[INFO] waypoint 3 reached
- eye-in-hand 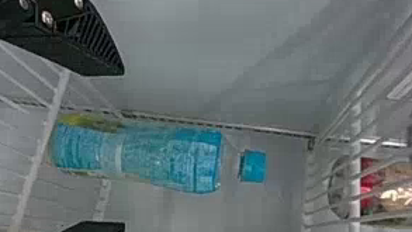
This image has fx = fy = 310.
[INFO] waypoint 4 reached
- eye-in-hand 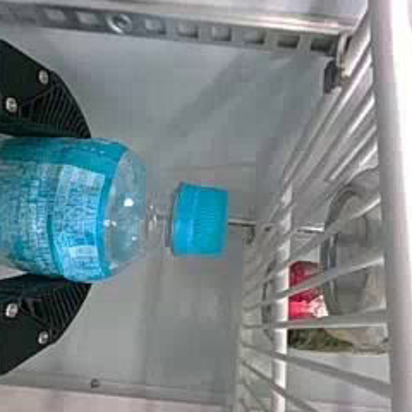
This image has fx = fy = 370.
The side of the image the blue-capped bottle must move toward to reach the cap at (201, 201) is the right.
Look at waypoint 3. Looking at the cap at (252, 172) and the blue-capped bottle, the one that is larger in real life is the blue-capped bottle.
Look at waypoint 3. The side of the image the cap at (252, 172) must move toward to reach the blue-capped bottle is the left.
